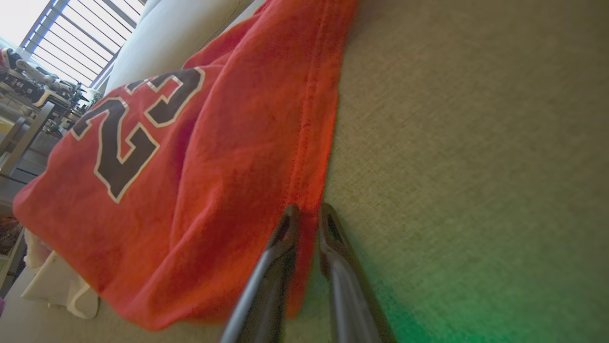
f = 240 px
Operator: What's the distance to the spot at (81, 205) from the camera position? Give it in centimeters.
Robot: It's about 13.0cm away.
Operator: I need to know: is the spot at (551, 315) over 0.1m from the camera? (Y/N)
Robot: N
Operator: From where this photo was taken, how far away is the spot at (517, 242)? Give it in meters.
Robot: 0.064m from the camera.
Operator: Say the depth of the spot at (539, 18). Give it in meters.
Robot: Roughly 0.081m.
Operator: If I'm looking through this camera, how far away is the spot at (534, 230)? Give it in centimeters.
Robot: That's 6.3cm.
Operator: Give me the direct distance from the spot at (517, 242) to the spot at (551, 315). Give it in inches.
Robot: 0.7in
